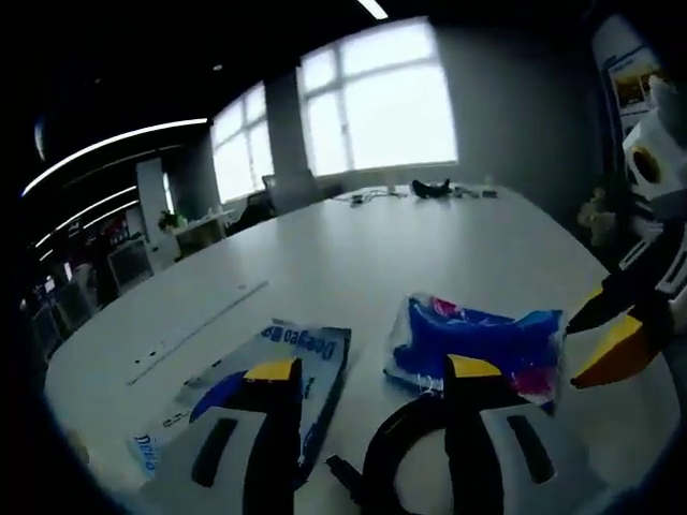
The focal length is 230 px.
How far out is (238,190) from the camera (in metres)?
3.404

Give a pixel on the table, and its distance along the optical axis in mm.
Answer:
(354, 252), 436 mm

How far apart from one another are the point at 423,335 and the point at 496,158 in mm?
2161

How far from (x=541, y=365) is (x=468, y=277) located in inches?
7.25

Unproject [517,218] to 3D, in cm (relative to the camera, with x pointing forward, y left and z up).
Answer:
(51.9, -42.1, 12.3)

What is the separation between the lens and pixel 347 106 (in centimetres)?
212.3

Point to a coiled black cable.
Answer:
(403, 472)

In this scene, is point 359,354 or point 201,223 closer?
point 359,354

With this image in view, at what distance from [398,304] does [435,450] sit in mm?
172

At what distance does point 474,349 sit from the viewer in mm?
148

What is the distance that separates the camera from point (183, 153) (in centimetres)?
376.0

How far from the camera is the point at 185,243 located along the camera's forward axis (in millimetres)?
3629

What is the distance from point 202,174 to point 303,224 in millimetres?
4723

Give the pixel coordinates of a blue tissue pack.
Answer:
[478, 343]

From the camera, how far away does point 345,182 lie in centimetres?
251.8

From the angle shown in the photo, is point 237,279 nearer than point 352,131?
Yes

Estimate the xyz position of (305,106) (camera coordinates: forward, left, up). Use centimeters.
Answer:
(231.4, 75.6, 197.0)

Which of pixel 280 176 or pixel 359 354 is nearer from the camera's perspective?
pixel 359 354

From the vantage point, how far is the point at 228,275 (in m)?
0.426

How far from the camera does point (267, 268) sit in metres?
0.425
